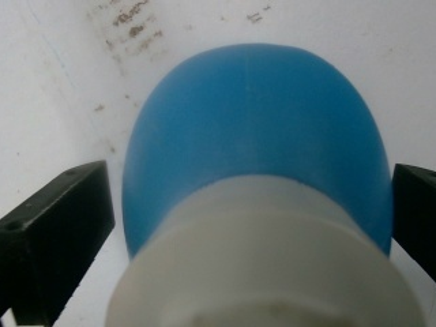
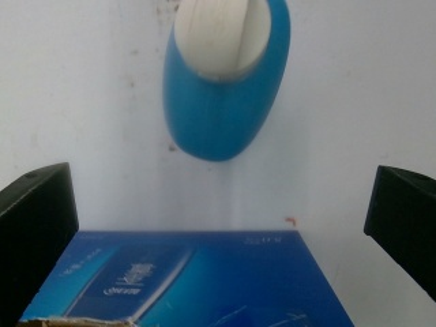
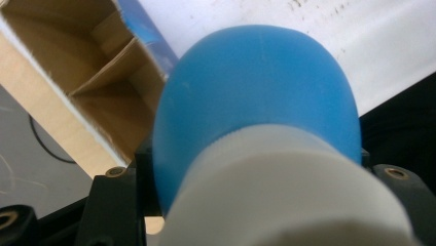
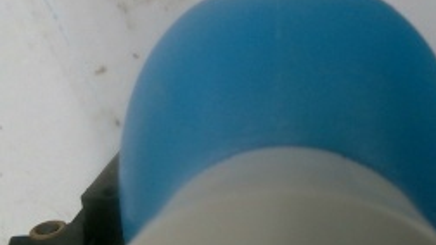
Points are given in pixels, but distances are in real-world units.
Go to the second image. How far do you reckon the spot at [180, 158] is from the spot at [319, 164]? Approximately 13.2 cm.
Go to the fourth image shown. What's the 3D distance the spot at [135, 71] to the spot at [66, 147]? Roughly 6.7 cm in a straight line.
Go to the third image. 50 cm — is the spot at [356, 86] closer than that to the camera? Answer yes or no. Yes
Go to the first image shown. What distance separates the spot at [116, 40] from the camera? 20.3 cm or so.
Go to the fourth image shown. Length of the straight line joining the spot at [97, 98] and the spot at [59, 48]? Roughly 3.6 cm.
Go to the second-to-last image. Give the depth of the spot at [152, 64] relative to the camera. It's roughly 38.0 cm from the lens.
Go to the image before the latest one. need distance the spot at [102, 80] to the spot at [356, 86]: Close to 40.2 cm.
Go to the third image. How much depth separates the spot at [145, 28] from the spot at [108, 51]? That's about 9.7 cm.
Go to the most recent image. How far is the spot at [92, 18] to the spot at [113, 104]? ~5.0 cm
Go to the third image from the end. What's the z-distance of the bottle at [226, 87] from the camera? 11.1 cm from the camera.
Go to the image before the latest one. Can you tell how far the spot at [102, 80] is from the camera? Maybe 26.2 cm.
